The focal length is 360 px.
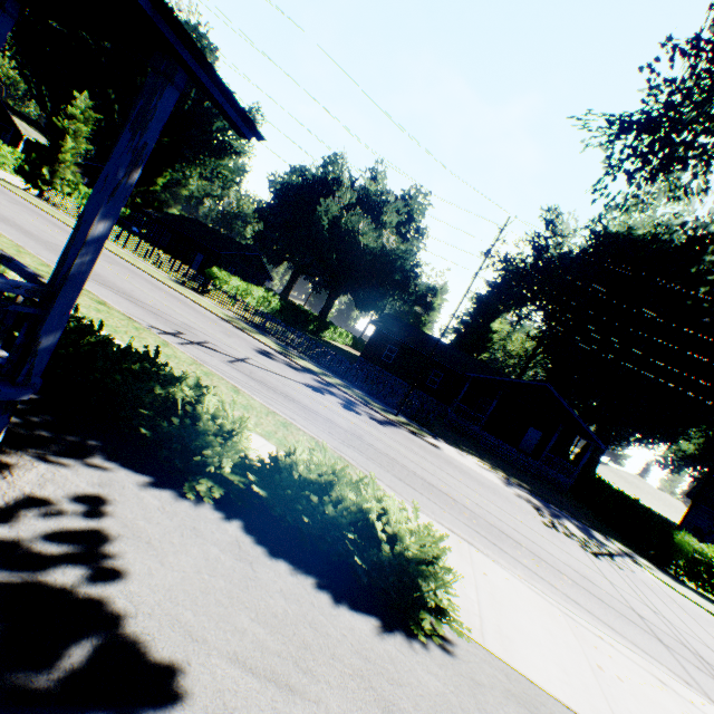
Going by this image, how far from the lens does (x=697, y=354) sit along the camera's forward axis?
36.4m

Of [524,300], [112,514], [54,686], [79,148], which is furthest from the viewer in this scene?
[524,300]

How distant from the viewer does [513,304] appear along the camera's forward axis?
166 feet

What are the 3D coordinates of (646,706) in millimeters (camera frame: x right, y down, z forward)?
(4739, 5725, 5844)

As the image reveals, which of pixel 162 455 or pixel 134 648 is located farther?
pixel 162 455

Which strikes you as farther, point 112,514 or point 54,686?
point 112,514

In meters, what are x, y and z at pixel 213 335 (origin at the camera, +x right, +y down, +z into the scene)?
(-6.16, -0.93, 15.34)

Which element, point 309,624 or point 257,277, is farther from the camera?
point 257,277

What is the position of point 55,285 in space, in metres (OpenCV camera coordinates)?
(-2.89, -0.69, 3.42)

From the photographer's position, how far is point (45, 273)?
10.7 meters

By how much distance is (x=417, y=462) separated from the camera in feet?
42.9

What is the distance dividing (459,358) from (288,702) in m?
34.8

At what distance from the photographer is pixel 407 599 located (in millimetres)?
4965

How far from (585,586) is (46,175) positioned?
42.9 metres

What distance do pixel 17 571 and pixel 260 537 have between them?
8.40 feet

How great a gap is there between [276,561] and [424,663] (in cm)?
218

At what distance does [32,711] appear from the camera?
229 cm

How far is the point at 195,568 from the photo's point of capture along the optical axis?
12.9 ft

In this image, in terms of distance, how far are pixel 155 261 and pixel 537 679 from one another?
96.7 feet

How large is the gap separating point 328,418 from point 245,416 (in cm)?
647

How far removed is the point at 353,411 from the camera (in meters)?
15.6

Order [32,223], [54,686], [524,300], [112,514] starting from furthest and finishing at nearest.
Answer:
[524,300]
[32,223]
[112,514]
[54,686]

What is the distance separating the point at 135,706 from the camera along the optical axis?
257 centimetres
